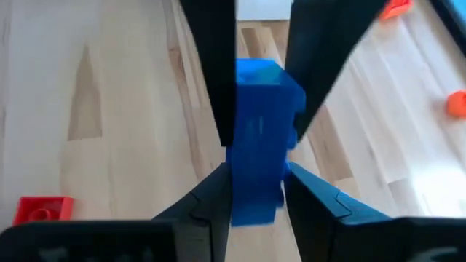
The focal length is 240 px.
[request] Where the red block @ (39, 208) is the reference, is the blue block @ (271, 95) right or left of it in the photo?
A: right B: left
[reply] A
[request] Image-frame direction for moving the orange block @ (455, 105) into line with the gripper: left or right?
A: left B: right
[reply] A
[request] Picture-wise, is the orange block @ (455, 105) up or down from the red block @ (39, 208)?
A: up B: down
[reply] A
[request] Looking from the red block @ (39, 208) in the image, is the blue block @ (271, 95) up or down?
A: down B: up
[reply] B
